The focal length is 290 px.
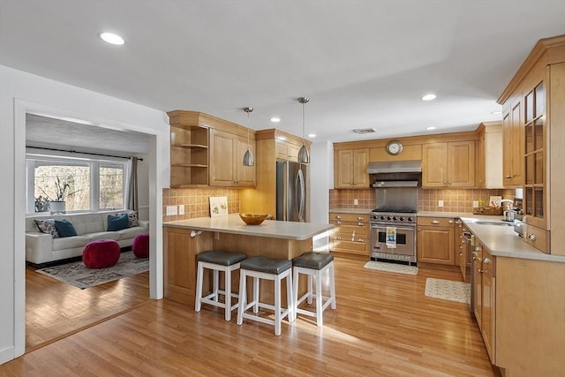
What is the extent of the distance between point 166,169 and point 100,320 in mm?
1751

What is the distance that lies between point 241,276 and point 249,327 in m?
0.48

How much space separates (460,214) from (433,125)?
5.42 feet

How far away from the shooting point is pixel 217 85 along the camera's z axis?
8.73 feet

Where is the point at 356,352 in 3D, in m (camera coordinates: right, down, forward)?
(0.60, 1.34, 2.37)

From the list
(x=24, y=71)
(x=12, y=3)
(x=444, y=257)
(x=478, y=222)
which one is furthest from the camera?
(x=444, y=257)

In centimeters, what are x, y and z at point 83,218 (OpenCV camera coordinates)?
(-404, 61, 589)

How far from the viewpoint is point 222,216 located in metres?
4.29

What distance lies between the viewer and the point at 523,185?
236 centimetres

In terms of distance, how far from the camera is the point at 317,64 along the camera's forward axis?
2203mm

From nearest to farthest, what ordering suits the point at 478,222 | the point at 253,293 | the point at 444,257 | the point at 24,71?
the point at 24,71 < the point at 253,293 < the point at 478,222 < the point at 444,257

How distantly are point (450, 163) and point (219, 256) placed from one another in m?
4.17

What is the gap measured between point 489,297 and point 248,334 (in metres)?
2.00

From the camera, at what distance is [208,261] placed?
312cm

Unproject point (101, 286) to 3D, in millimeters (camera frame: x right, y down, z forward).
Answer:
(-2483, 1341, 3971)

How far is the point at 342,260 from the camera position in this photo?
537cm

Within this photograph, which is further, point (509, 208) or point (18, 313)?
point (509, 208)

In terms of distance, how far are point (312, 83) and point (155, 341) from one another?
268 cm

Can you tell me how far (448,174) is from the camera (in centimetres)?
499

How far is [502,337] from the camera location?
1.98 m

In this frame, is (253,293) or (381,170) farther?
(381,170)

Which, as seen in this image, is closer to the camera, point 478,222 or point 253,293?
point 253,293

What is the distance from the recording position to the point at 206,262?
3.14 meters
